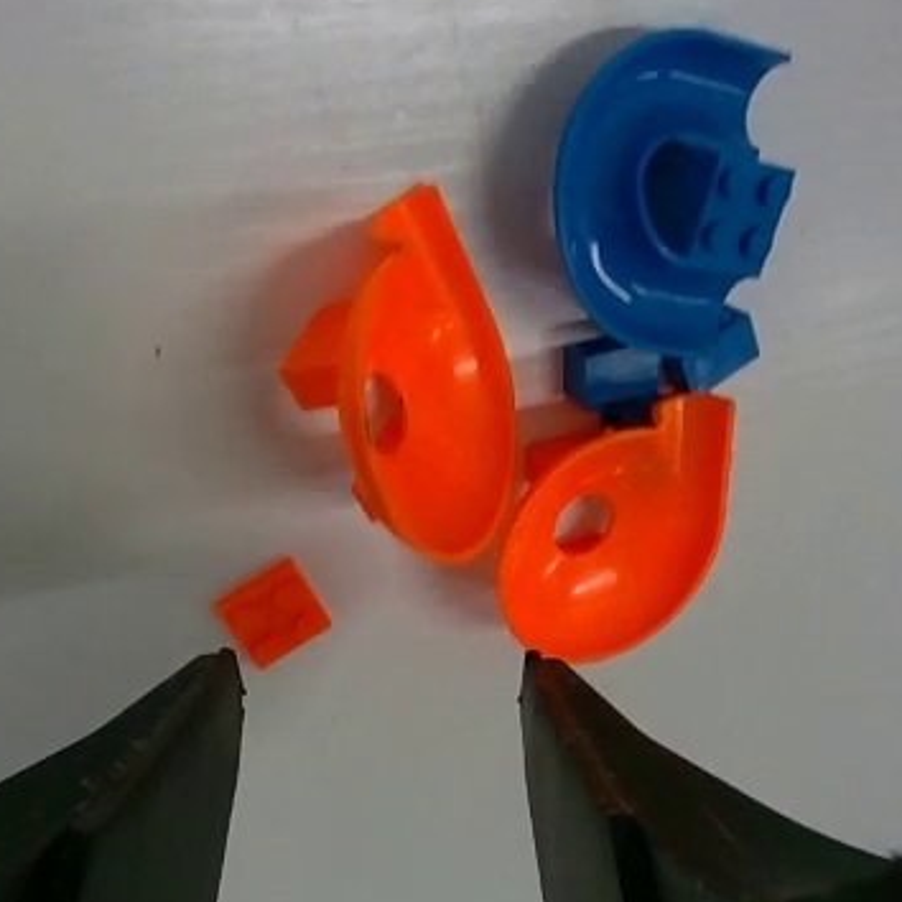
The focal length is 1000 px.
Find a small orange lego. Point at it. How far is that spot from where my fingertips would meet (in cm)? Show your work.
Where the fingertips would meet: at (377, 678), depth ≈ 14.9 cm
Small orange lego: at (273, 615), depth ≈ 17.6 cm
Ahead = object depth - fingertip depth = 17.6 - 14.9 = 2.7 cm
Right of the fingertips ≈ -1.9 cm
Down from the fingertips ≈ -0.8 cm
Total distance = √(ahead² + right² + down²) = √(2.7² + (-1.9)² + (-0.8)²) = 3.4 cm
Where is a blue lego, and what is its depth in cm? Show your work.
Position in the image: (671, 207)
Edge pixels: (636, 350), (705, 31)
Size in the image = √((705 - 636)² + (350 - 31)²) = 326 px
Real size ≈ 4.8 cm
Depth = focal length × real size / size in the image = 1000 × 4.8 / 326 = 14.7 cm
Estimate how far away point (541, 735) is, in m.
0.123
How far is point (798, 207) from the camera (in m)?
0.180
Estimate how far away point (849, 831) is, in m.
0.298
